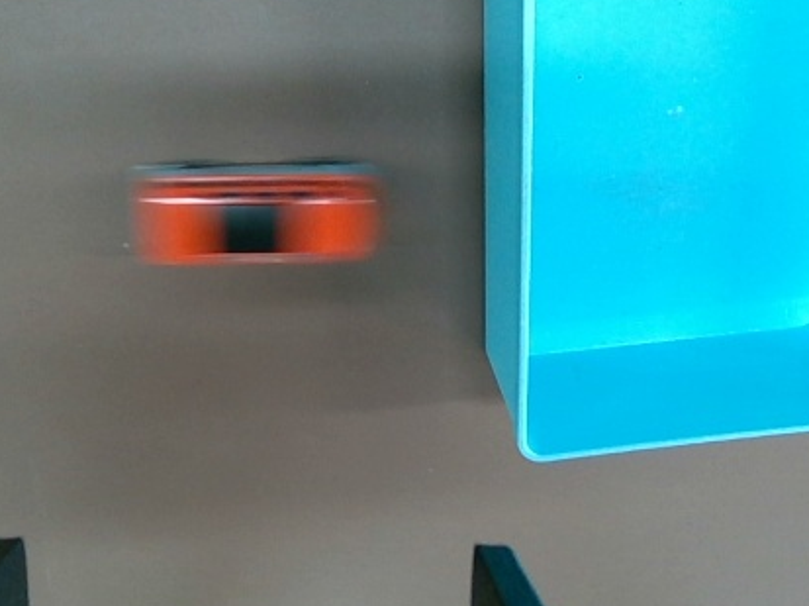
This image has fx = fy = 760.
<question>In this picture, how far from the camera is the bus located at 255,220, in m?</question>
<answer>Depth: 0.413 metres.</answer>
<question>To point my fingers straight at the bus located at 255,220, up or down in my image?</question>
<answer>Go up to aim at the bus located at 255,220.</answer>
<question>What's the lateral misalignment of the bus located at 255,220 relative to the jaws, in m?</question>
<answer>Just about 0.014 metres left.</answer>
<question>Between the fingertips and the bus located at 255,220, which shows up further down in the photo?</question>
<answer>In the photo, the fingertips appear further down.</answer>
